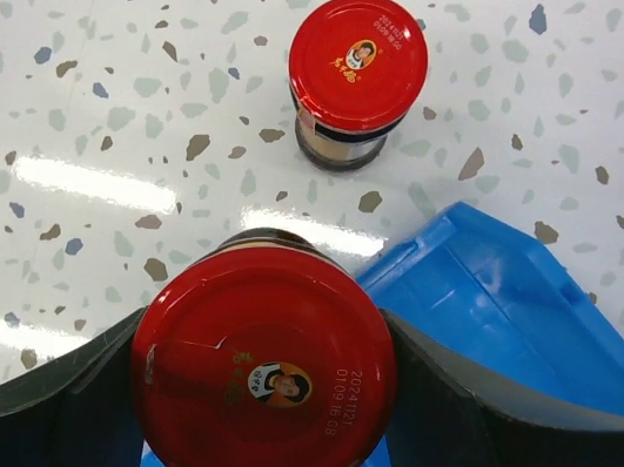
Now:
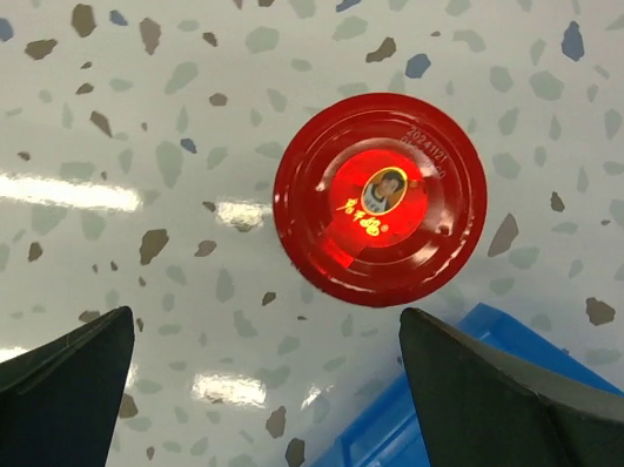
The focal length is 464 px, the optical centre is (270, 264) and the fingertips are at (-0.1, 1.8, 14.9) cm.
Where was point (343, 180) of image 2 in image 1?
[333, 45]
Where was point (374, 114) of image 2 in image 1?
[357, 6]
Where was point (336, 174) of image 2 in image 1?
[330, 42]
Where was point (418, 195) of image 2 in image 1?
[383, 59]
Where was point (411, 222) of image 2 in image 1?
[377, 76]
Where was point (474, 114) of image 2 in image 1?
[456, 68]
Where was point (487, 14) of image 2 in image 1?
out of view
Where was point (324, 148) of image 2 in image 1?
[322, 27]
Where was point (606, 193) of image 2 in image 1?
[557, 138]
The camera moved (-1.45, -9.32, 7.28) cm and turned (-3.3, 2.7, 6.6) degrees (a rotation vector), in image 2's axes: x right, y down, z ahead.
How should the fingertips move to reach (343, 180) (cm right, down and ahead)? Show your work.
Same point in image 1: (333, 45)
Lens distortion: small
Corrected for the turn = (333, 45) rotated by (3.3, -2.7, -6.6) degrees = (285, 8)
Shift in y = 8 - 180 = -172 px
Pixels from centre = 8 - 264 = -256 px
Depth = (focal length · move down - pixels from centre · move ahead) / shift = (464 · (-9.32) - (-256) · 7.28) / (-172) = (-4324.48 - (-1863.68)) / (-172) = -2460.8 / (-172) = 14.3 cm
Right of the camera = (x - centre x) · depth / focal length = (343 - 270) · 14.3 / 464 = 2.2 cm
Down from the camera = (y - centre y) · depth / focal length = (180 - 264) · 14.3 / 464 = -2.6 cm
From the fingertips = (right, down, depth) - fingertips = (2.2, -2.6, 14.3) - (-0.1, 1.8, 14.9) = (2.3, -4.4, -0.6) cm
Between the fingers? no
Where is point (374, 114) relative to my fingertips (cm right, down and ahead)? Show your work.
Same point in image 1: (357, 6)
Lens distortion: small
Corrected for the turn = (357, 6) rotated by (3.3, -2.7, -6.6) degrees = (305, -36)
Shift in y = -36 - 114 = -150 px
Pixels from centre = -36 - 264 = -300 px
Depth = (focal length · move down - pixels from centre · move ahead) / shift = (464 · (-9.32) - (-300) · 7.28) / (-150) = (-4324.48 - (-2184)) / (-150) = -2140.48 / (-150) = 14.3 cm
Right of the camera = (x - centre x) · depth / focal length = (374 - 270) · 14.3 / 464 = 3.2 cm
Down from the camera = (y - centre y) · depth / focal length = (114 - 264) · 14.3 / 464 = -4.6 cm
From the fingertips = (right, down, depth) - fingertips = (3.2, -4.6, 14.3) - (-0.1, 1.8, 14.9) = (3.3, -6.4, -0.6) cm
Between the fingers? no
